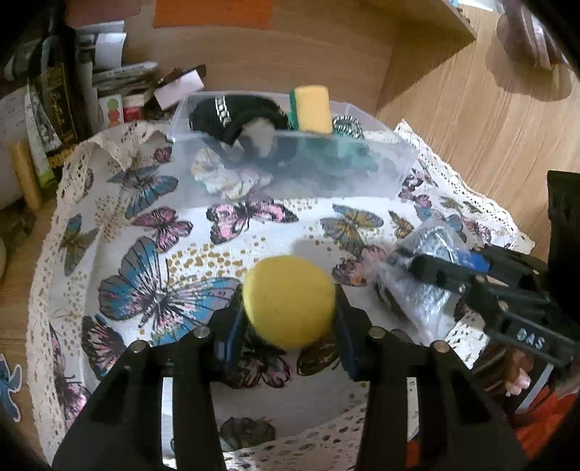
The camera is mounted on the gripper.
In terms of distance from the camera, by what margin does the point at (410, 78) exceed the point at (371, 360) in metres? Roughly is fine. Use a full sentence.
The depth gap between the point at (371, 360) and the farther point at (410, 78) is 0.30 metres.
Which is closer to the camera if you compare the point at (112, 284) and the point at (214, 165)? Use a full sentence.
The nearer to the camera, of the point at (112, 284) and the point at (214, 165), is the point at (112, 284).
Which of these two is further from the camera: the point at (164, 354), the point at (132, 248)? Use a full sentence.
From the camera's viewpoint, the farther of the point at (164, 354) and the point at (132, 248) is the point at (132, 248).
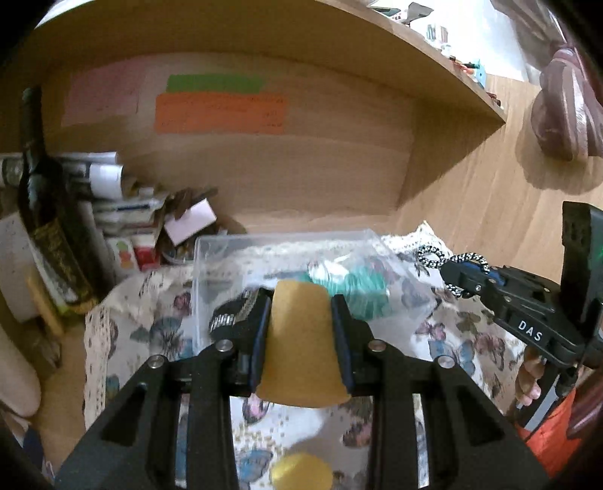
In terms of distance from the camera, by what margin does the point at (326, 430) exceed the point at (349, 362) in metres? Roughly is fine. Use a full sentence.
The depth gap between the point at (349, 362) and the farther point at (326, 430) is 0.09 metres.
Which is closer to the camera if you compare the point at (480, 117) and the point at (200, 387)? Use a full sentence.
The nearer to the camera, of the point at (480, 117) and the point at (200, 387), is the point at (200, 387).
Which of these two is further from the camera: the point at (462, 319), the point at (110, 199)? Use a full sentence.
From the camera's viewpoint, the farther of the point at (462, 319) and the point at (110, 199) is the point at (462, 319).
